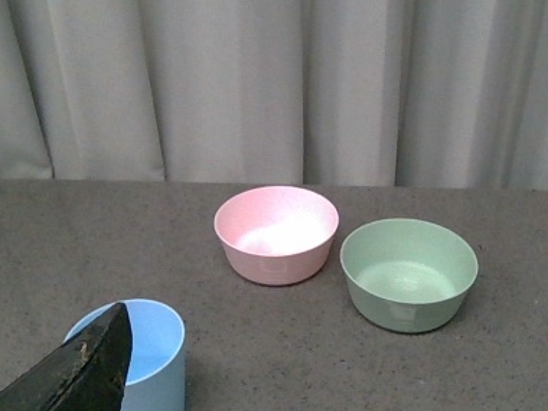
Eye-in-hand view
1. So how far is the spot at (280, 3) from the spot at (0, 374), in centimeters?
42.8
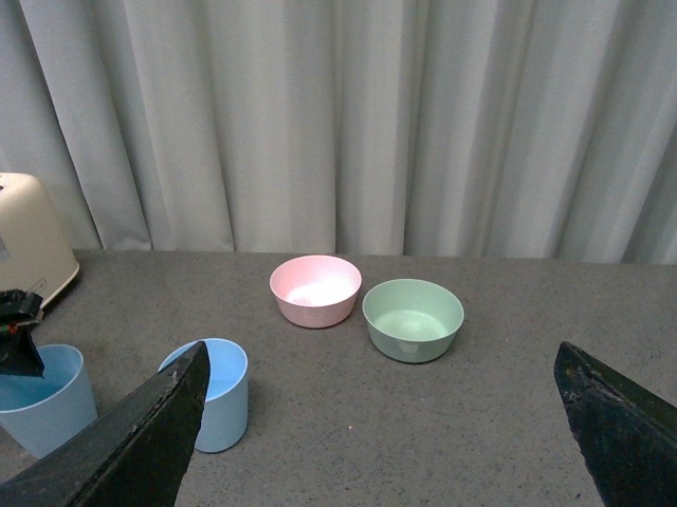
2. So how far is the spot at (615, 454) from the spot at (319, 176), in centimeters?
59.0
